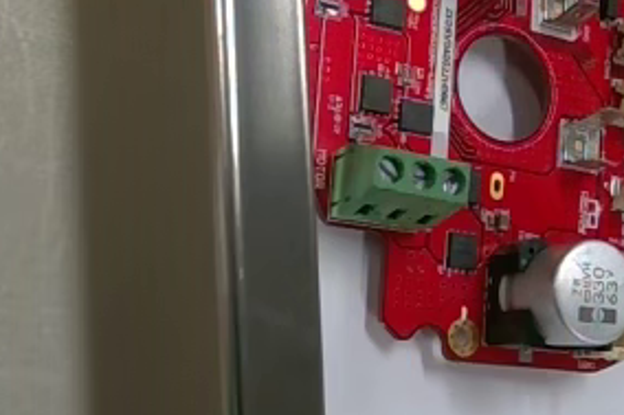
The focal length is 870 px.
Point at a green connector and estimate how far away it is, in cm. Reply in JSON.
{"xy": [363, 185], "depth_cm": 11.6}
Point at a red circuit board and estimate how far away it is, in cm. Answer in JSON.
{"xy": [526, 189], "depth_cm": 13.9}
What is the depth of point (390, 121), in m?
0.126
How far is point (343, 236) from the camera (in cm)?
13.3
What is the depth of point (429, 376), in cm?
14.2
